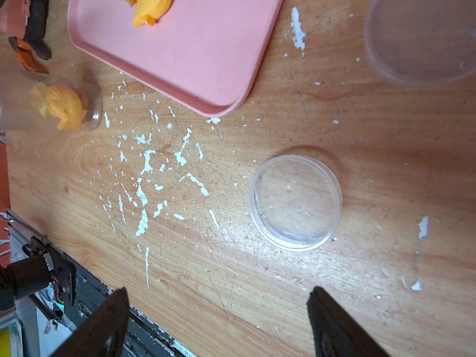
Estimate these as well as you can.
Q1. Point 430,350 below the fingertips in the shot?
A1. yes

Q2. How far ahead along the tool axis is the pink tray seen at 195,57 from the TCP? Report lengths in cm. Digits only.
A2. 16.9

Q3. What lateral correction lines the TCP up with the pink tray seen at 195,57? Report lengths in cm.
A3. 2.4 left

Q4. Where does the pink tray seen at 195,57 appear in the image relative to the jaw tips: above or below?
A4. above

